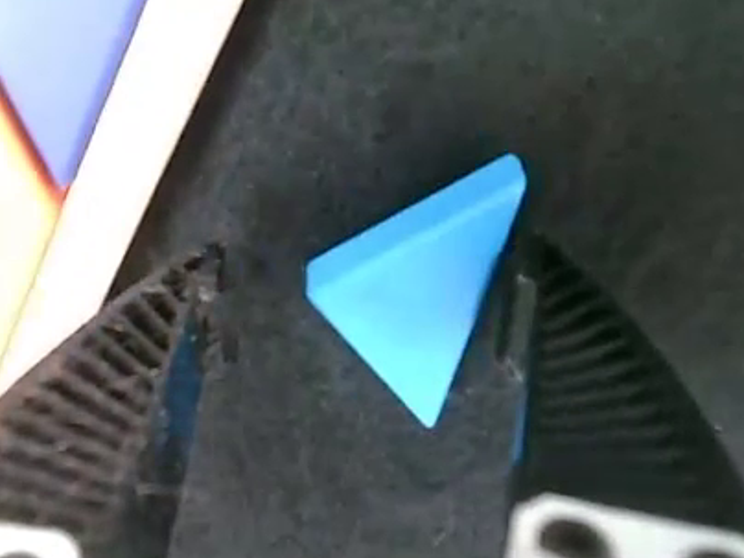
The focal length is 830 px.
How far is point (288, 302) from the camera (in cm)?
13.2
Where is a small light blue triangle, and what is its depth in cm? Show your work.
Position in the image: (422, 280)
Edge pixels: (343, 242), (481, 296)
Apparent size = √((481 − 343)² + (296 − 242)²) = 148 px
Actual size ≈ 2.1 cm
Distance = focal length × actual size ÷ apparent size = 830 × 2.1 ÷ 148 = 11.8 cm
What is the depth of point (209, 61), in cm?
10.8
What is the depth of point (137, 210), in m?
0.119
